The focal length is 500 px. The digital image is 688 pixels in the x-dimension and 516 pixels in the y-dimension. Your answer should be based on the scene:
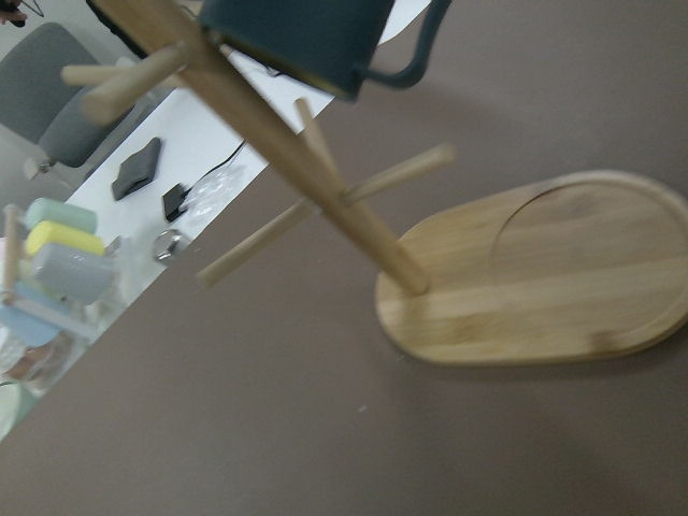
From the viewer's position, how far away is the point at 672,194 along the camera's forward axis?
33.8 cm

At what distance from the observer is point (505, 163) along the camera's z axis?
0.42m

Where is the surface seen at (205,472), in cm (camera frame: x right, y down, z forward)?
(-11.5, 17.5, 41.4)

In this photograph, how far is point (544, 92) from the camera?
1.462 ft

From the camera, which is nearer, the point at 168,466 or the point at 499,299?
the point at 499,299

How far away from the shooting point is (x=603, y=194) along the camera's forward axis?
0.36 m

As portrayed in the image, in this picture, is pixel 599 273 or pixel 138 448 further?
pixel 138 448

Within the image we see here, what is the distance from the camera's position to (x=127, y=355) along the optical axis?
1.811 ft

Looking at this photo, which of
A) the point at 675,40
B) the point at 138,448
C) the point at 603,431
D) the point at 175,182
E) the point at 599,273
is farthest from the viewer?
the point at 175,182

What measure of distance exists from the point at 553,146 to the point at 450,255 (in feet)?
0.41

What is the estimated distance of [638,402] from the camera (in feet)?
0.93

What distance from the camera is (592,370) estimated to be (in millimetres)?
308

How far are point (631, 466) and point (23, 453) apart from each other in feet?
1.95

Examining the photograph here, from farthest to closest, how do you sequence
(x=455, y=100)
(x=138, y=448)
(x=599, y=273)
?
(x=455, y=100), (x=138, y=448), (x=599, y=273)

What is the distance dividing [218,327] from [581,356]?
1.093 feet

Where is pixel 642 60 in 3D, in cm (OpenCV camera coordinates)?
(24.6, -16.5, 41.1)

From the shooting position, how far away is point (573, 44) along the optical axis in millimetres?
462

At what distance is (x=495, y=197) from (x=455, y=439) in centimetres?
19.2

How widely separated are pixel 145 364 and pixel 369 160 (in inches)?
12.49

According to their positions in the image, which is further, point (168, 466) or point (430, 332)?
point (168, 466)

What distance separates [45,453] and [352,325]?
0.38 m

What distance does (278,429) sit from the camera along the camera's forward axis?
0.40 meters

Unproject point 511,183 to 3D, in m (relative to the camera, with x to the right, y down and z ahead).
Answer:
(0.137, -0.064, 0.412)
